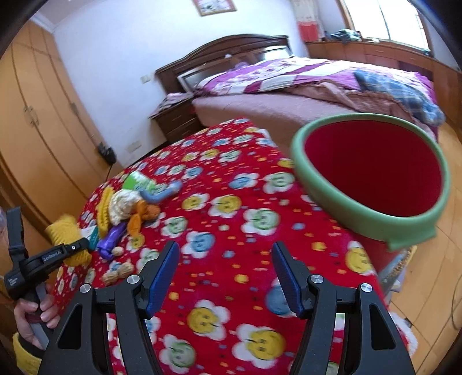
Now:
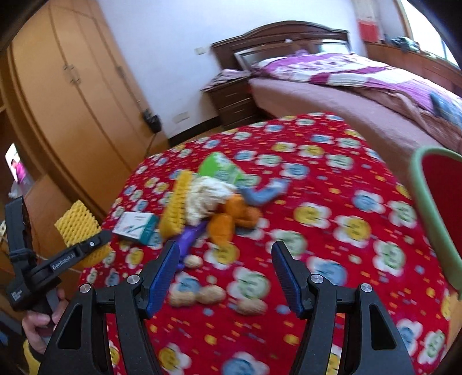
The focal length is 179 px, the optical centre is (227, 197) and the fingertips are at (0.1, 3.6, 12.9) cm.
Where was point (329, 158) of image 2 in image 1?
[221, 156]
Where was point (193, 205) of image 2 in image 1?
[114, 210]
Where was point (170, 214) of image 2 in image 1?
[98, 217]
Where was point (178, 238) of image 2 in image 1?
[106, 236]
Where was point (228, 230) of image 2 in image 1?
[138, 224]
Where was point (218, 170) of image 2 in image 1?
[136, 185]
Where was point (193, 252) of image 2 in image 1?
[119, 245]
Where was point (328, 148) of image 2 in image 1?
[224, 148]
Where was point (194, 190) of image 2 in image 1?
[114, 199]
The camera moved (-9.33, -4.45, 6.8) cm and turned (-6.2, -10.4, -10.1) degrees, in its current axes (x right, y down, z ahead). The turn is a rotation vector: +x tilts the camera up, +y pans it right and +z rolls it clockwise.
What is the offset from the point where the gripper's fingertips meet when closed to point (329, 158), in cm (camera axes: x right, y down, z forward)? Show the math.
Match in image 1: (221, 156)
Lens distortion: too large to triangulate
Estimated depth ≈ 23.6 cm
Right of the camera ≈ 15.6 cm
Down from the camera ≈ -6.0 cm
From the fingertips = (right, down, depth) − fingertips = (15.6, -6.0, 23.6) − (0.1, 3.6, 12.9) = (15.5, -9.6, 10.7) cm
Between the fingers? no
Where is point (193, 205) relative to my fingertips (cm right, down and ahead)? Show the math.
Match in image 1: (114, 210)
Lens distortion: too large to triangulate
Estimated depth ≈ 20.4 cm
Right of the camera = (x − centre x) × depth / focal length = (193 − 227) × 20.4 / 179 = -3.9 cm
Down from the camera = (y − centre y) × depth / focal length = (205 − 197) × 20.4 / 179 = 0.9 cm
From the fingertips = (right, down, depth) − fingertips = (-3.9, 0.9, 20.4) − (0.1, 3.6, 12.9) = (-4.0, -2.7, 7.5) cm
Between the fingers? no
